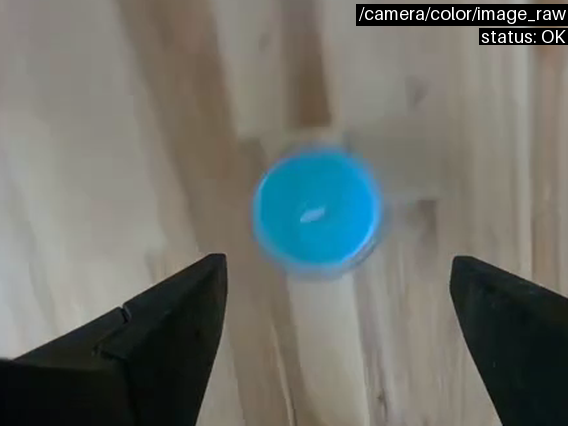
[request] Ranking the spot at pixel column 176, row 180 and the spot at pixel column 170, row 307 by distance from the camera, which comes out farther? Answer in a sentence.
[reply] The spot at pixel column 176, row 180 lies farther out.
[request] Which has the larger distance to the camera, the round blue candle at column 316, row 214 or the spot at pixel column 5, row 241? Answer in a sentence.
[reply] The spot at pixel column 5, row 241 is deeper.
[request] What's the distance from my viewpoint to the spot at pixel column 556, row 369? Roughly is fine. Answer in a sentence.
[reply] The spot at pixel column 556, row 369 sits about 68 millimeters away.
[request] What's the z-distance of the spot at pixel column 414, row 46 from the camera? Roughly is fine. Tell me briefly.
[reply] Looks like 188 millimeters.
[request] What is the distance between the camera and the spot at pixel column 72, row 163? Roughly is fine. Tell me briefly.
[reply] 209 millimeters, roughly.
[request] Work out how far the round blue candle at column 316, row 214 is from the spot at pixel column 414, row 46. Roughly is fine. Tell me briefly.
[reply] 91 millimeters or so.
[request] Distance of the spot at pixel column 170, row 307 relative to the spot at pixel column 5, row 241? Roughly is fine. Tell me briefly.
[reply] About 190 millimeters apart.
